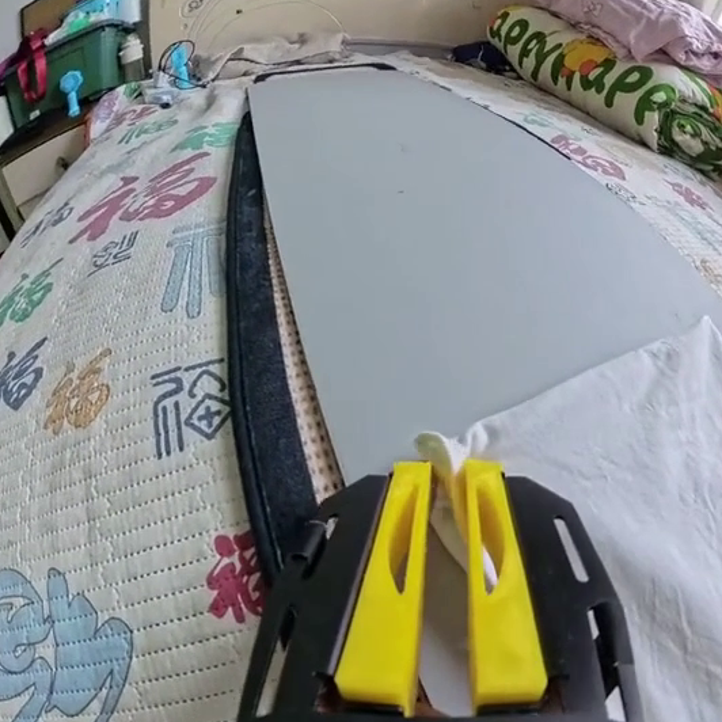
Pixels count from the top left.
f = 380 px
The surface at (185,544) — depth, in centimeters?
Around 22.2 centimeters.
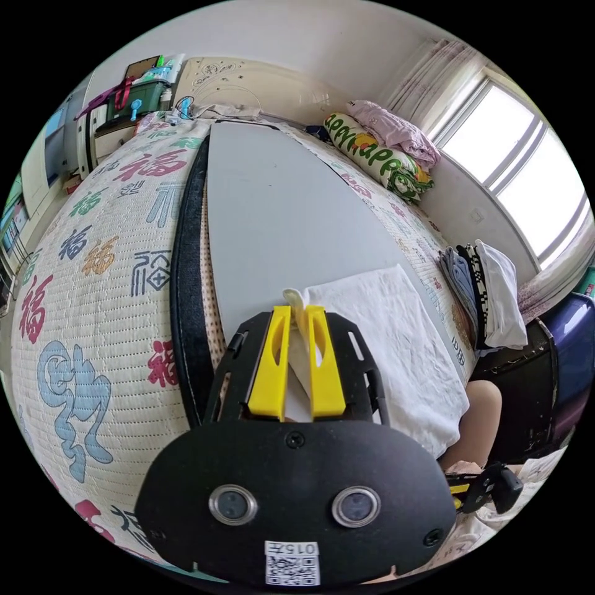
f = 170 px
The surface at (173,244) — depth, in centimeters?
Around 23.5 centimeters.
